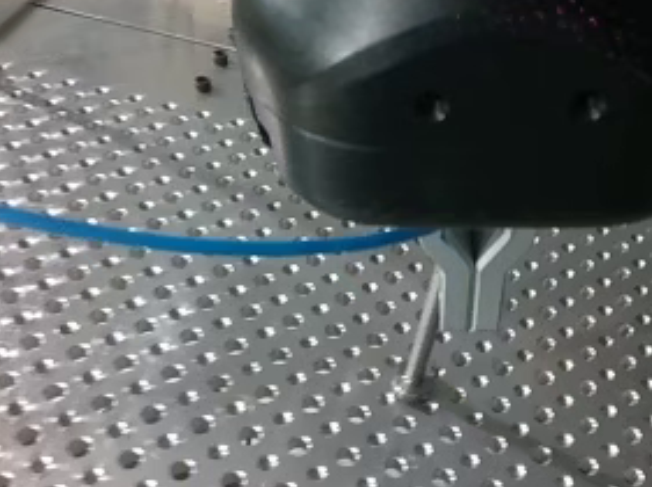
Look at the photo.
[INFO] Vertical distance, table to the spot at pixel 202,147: 0.00 m
